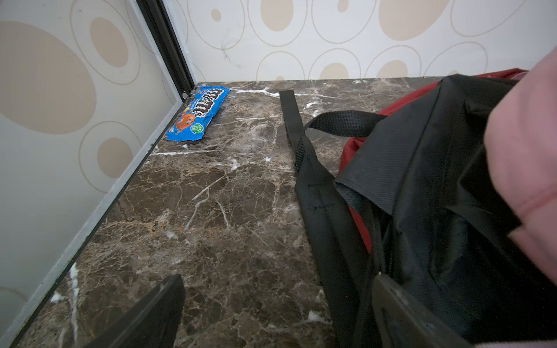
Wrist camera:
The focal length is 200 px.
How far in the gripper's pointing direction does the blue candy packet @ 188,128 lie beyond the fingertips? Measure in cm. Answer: 22.0 cm
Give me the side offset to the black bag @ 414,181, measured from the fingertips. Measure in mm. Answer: right by 99 mm
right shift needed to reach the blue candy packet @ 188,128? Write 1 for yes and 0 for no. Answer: 0
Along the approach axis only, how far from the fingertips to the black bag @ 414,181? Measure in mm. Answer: 60 mm
